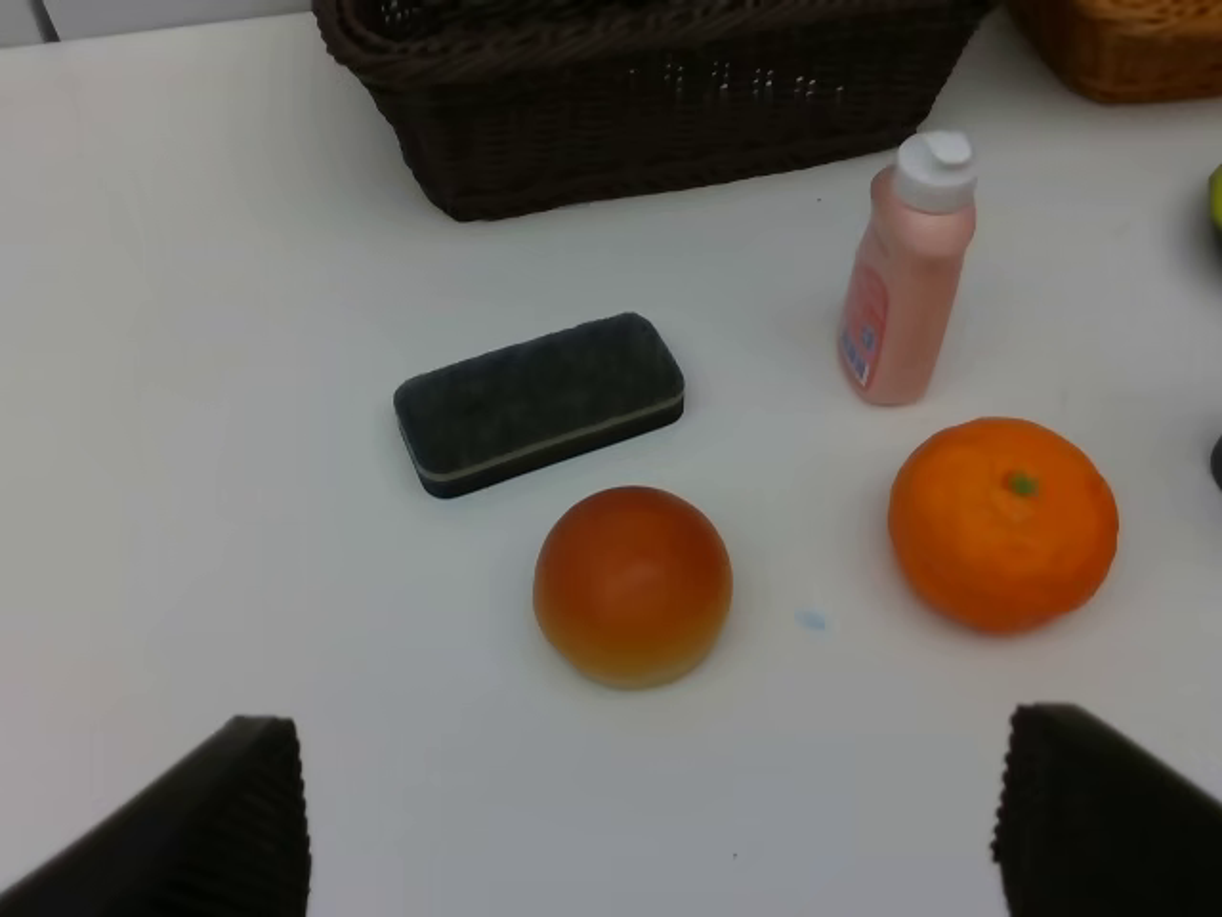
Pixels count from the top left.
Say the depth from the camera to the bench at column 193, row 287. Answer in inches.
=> Somewhere near 18.9 in.
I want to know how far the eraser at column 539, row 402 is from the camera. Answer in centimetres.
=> Close to 41.9 cm.
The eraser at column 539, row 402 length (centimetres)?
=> Around 10.4 cm, longest side.
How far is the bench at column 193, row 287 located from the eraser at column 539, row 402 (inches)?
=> 6.5 in
